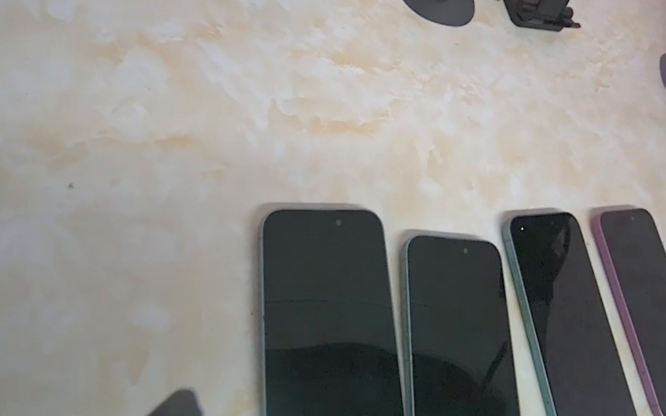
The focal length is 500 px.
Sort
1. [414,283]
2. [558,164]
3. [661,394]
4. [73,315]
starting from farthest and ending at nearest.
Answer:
[558,164] → [661,394] → [414,283] → [73,315]

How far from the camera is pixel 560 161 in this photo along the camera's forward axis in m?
0.388

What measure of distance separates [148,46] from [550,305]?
11.57 inches

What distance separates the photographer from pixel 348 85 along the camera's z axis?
0.343 metres

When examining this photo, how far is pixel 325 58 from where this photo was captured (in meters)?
0.344

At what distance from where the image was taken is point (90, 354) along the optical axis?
25.0 centimetres

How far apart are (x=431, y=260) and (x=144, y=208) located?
0.519 feet

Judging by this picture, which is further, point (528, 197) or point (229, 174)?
point (528, 197)

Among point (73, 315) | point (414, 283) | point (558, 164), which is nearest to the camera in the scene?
point (73, 315)

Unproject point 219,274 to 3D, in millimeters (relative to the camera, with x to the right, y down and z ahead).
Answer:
(-54, 29, 277)

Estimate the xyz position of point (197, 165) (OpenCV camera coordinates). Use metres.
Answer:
(-0.069, -0.024, 0.291)

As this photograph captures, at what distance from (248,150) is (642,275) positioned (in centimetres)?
31.1

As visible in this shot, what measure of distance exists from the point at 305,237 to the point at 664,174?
36.8 centimetres

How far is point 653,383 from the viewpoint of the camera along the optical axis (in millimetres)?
337

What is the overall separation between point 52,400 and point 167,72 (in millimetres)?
157

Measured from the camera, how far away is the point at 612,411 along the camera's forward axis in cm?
31.9

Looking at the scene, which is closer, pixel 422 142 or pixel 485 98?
pixel 422 142

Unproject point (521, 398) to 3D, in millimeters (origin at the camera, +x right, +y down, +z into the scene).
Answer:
(118, 110, 310)

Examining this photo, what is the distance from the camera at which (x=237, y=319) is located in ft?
0.897

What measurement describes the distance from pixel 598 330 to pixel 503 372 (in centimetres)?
9.1

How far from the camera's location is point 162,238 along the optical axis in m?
0.274

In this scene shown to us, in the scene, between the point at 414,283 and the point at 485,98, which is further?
the point at 485,98

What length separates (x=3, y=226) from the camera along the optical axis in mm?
255
